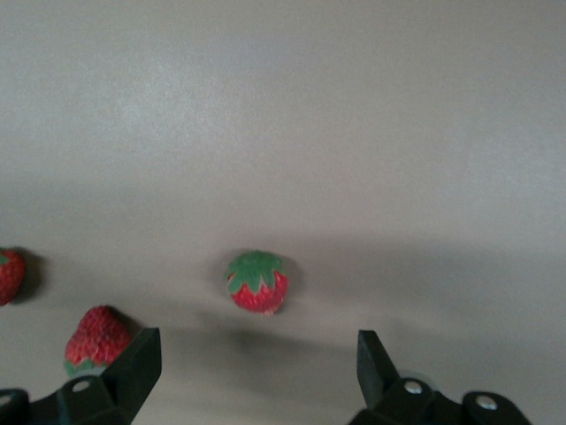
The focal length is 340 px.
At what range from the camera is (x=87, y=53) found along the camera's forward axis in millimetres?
183

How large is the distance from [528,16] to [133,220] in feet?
0.761

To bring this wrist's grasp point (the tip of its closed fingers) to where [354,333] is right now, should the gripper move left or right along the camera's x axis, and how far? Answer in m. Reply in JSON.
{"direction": "right", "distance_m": 0.049}

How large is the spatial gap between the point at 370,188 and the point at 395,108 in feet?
0.142

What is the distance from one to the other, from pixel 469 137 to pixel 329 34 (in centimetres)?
9.1

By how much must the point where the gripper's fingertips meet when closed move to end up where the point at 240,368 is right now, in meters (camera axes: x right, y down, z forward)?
(-0.014, 0.029, 0.031)

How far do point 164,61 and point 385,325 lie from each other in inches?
7.35

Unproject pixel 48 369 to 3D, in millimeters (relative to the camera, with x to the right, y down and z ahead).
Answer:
(-139, 92, 199)

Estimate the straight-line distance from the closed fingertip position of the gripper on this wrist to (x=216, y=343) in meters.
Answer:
0.043

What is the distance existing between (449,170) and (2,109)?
0.805 ft

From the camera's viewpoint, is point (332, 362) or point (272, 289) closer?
point (272, 289)

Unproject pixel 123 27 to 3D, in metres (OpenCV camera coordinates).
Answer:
(-0.086, -0.099, 0.181)

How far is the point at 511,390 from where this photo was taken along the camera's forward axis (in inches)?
7.44

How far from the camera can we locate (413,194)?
182mm

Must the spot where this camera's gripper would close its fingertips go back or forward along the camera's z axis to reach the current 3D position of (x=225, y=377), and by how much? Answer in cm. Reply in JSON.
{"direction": "forward", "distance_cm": 3.1}

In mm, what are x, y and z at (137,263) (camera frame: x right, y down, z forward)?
(-83, 28, 192)

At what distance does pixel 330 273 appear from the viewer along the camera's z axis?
7.39 inches

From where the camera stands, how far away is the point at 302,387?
0.194 m

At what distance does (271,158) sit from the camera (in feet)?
0.602

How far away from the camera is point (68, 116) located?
186 millimetres

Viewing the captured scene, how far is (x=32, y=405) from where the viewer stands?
0.104m

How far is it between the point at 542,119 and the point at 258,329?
18.8 cm

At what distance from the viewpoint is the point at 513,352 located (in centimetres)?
18.7
